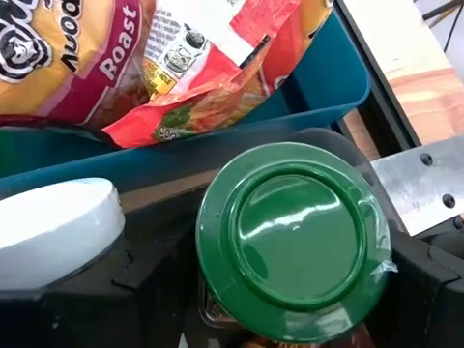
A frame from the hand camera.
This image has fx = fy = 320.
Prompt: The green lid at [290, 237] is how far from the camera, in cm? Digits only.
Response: 7.3

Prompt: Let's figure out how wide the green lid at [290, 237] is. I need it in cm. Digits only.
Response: 4.7

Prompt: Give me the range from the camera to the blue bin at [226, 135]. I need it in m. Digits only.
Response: 0.131

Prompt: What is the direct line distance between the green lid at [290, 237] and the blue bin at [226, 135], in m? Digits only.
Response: 0.068

